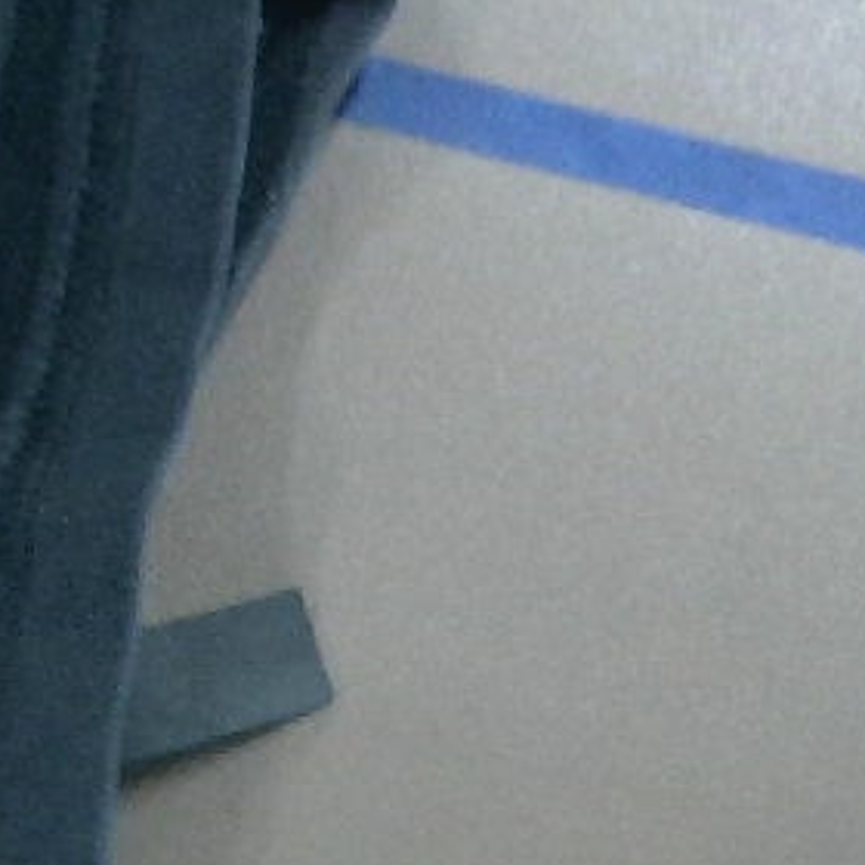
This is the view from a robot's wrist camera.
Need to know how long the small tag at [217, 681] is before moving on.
approximately 2.6 cm
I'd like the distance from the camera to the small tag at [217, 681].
approximately 18.3 cm
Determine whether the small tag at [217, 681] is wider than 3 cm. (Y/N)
N
